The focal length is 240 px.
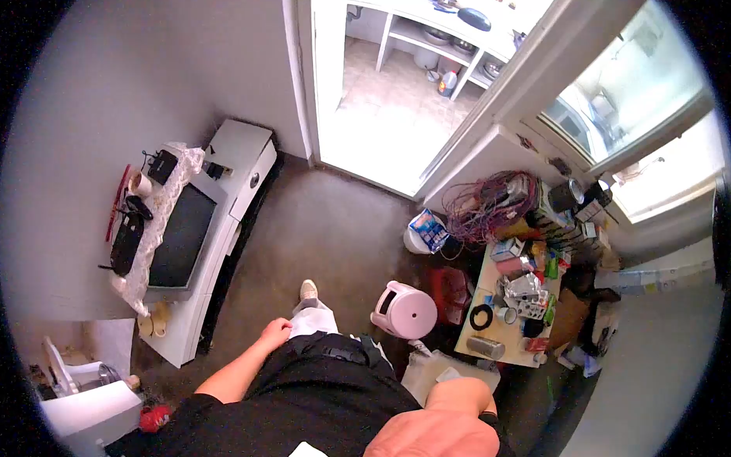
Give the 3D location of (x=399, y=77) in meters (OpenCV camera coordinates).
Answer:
(0.297, -1.316, 1.798)

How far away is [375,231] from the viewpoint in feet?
4.830

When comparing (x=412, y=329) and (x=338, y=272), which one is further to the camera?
(x=338, y=272)

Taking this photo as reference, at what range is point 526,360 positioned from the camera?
0.869 m

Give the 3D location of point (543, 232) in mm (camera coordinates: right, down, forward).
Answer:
(732, 17, 794)

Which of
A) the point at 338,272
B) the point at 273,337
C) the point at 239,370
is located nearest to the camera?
the point at 239,370

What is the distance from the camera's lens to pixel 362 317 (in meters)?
1.371

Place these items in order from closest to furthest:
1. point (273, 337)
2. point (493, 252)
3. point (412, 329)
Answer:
point (273, 337) → point (493, 252) → point (412, 329)

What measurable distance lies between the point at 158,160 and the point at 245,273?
2.808ft

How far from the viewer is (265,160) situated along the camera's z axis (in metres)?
1.189

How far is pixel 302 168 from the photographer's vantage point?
4.874ft

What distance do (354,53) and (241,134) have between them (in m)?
1.307

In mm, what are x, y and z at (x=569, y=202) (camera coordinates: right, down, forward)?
(812, -103, 702)

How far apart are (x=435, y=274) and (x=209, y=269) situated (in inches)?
47.16

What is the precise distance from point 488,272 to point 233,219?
1234 mm

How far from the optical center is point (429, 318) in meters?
1.111

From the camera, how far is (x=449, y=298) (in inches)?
49.60

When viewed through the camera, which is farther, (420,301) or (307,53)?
(420,301)

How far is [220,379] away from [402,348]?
1.065 metres

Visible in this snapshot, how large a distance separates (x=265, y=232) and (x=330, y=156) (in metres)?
0.637

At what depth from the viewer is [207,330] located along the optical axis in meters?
1.074

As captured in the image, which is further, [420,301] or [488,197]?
[420,301]

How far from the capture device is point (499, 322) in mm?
903
